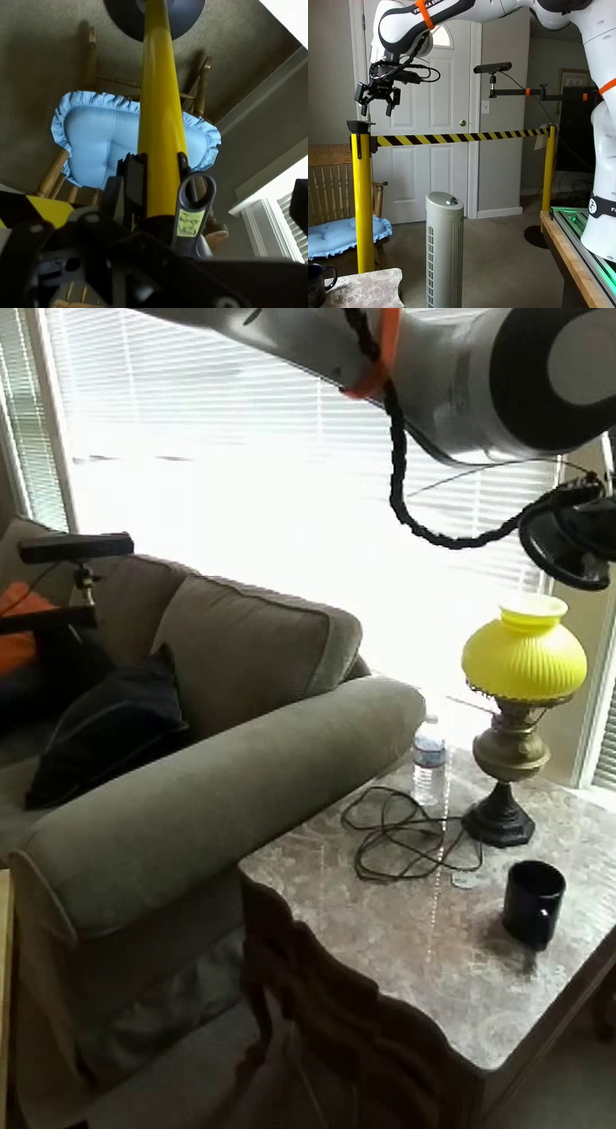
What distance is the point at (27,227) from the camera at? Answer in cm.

10.5 cm

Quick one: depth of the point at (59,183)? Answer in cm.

100.4 cm

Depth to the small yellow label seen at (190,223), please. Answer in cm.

22.0 cm

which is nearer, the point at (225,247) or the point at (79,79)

the point at (225,247)

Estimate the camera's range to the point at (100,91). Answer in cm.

107.5 cm

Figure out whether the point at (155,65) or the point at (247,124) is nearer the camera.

the point at (155,65)

